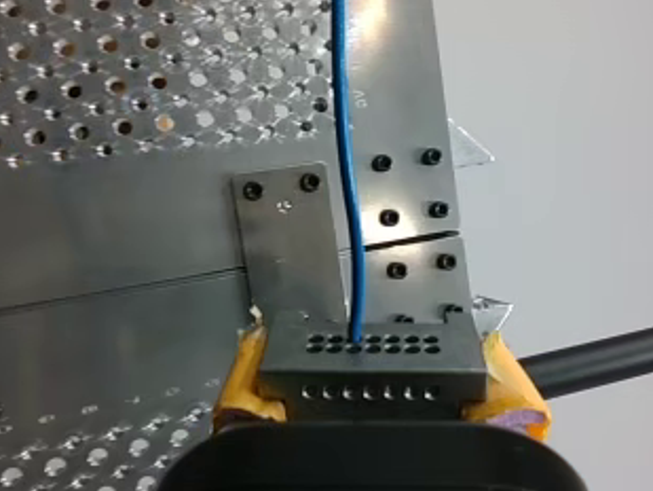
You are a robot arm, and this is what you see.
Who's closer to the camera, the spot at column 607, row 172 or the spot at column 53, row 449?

The spot at column 53, row 449 is in front.

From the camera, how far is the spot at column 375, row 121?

Estimated at 0.349 m.

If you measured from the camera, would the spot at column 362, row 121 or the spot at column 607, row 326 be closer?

It's the spot at column 362, row 121.

